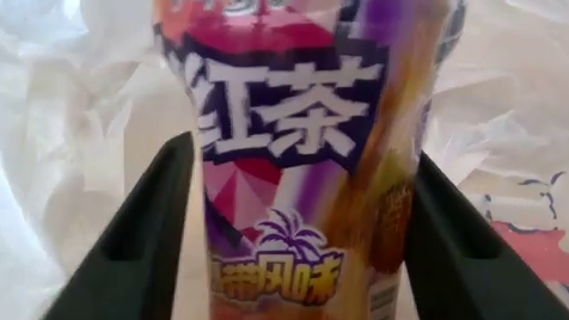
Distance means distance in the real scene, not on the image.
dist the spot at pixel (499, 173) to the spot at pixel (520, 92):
50 millimeters.
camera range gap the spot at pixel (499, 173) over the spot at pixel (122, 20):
99 millimeters.
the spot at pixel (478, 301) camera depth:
72 millimeters.
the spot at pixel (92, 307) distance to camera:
67 millimeters.
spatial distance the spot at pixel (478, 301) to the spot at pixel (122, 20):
135 millimeters.
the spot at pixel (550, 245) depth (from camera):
201 millimeters.
